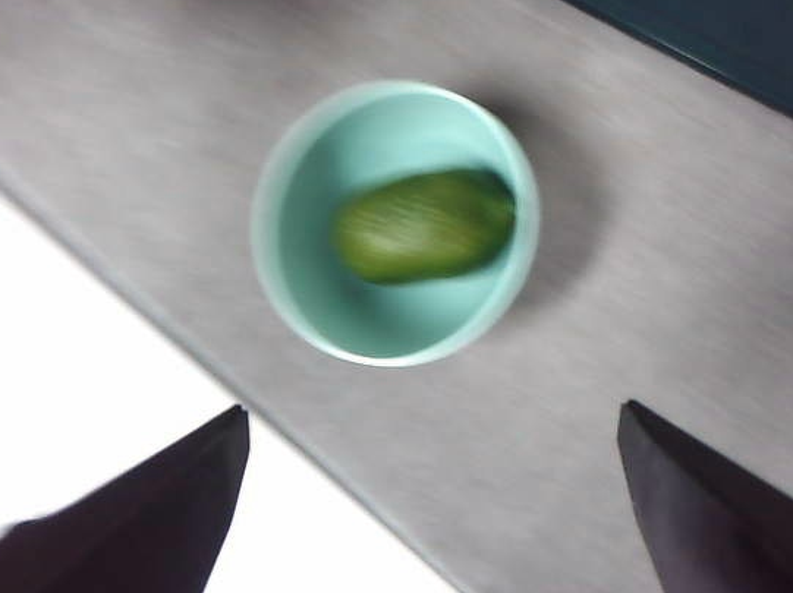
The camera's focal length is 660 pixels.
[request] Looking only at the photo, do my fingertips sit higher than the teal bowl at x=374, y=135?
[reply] No.
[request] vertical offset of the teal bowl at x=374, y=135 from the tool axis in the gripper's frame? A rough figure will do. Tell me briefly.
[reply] Around 2 cm up, I think.
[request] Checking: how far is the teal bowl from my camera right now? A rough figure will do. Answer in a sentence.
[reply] I'd estimate 31 cm.
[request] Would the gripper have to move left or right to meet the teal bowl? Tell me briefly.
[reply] Left, as far as I can tell.
